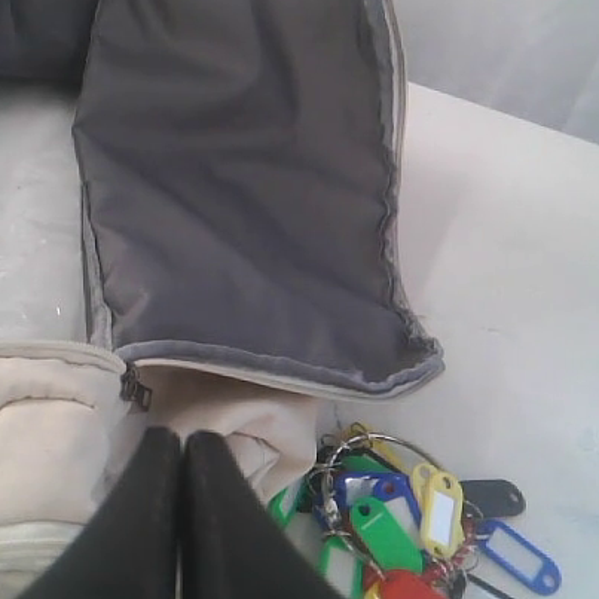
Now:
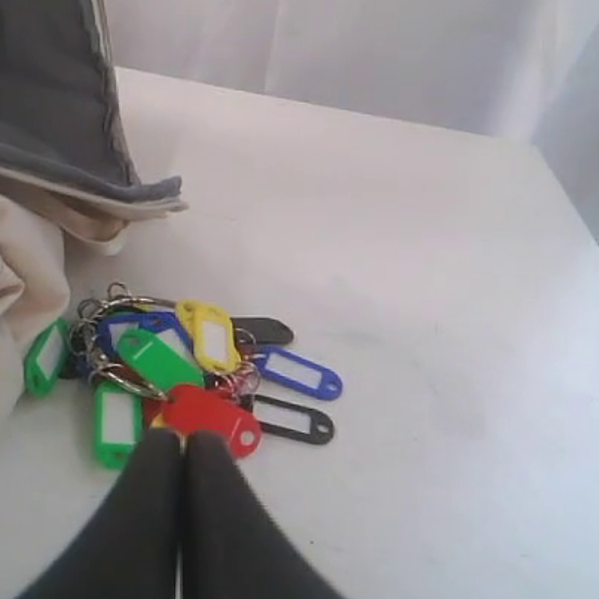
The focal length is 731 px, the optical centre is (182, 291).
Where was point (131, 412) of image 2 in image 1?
[352, 570]
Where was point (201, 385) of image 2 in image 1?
[418, 569]
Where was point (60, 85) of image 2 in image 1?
[344, 183]
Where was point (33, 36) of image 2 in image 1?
[327, 129]
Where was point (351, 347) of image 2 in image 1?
[583, 530]
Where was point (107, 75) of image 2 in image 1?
[394, 173]
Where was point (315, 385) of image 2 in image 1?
[533, 576]
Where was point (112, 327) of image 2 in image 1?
[348, 482]
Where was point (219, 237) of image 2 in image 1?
[474, 354]
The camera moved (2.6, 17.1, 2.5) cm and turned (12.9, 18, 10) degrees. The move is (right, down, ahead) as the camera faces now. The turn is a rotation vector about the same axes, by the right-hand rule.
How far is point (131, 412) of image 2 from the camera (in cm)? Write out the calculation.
Same point in image 1: (352, 570)
Lens distortion: small
Without the rotation = (352, 570) rotated by (-12.9, -18, -10) degrees = (190, 748)
Disparity in y = 748 - 412 = 336 px
Pixels from centre = 748 - 291 = 457 px
Depth = (focal length * move down - pixels from centre * move ahead) / disparity = (731 * 17.1 - 457 * 2.5) / 336 = (12500.1 - 1142.5) / 336 = 11357.6 / 336 = 33.8 cm
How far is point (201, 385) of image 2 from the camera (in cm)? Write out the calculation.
Same point in image 1: (418, 569)
Lens distortion: small
Without the rotation = (418, 569) rotated by (-12.9, -18, -10) degrees = (254, 724)
Disparity in y = 724 - 385 = 339 px
Pixels from centre = 724 - 291 = 433 px
Depth = (focal length * move down - pixels from centre * move ahead) / disparity = (731 * 17.1 - 433 * 2.5) / 339 = (12500.1 - 1082.5) / 339 = 11417.6 / 339 = 33.7 cm
